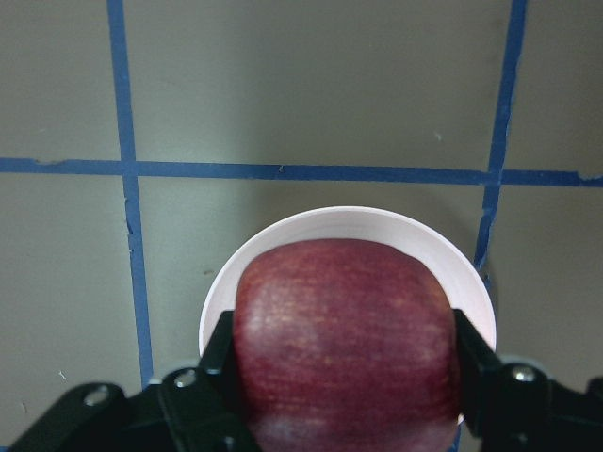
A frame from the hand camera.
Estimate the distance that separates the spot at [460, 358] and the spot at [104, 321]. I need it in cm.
28.2 cm

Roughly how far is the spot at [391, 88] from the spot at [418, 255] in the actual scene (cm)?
11.1 cm

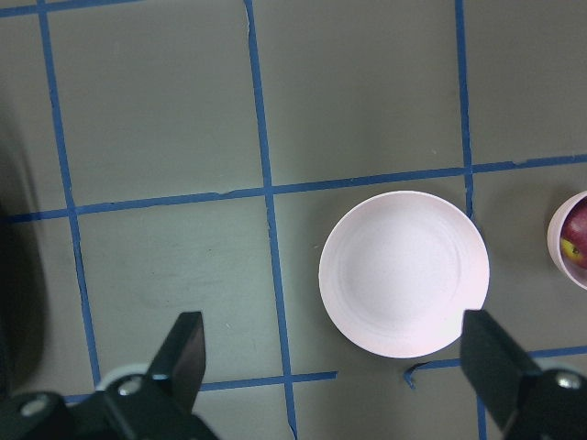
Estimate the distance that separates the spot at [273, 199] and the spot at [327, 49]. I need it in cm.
18.8 cm

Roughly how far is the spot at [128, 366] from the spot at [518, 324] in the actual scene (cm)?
49.3 cm

